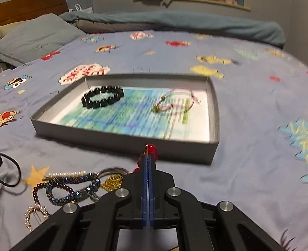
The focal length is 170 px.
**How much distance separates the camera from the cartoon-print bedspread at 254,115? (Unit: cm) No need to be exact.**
26

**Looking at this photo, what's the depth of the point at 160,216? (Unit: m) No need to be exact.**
0.07

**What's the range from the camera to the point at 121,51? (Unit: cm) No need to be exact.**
64

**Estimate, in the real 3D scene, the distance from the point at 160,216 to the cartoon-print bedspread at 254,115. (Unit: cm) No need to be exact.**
27

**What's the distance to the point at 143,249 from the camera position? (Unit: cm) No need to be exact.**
11

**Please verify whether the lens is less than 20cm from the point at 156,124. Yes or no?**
no

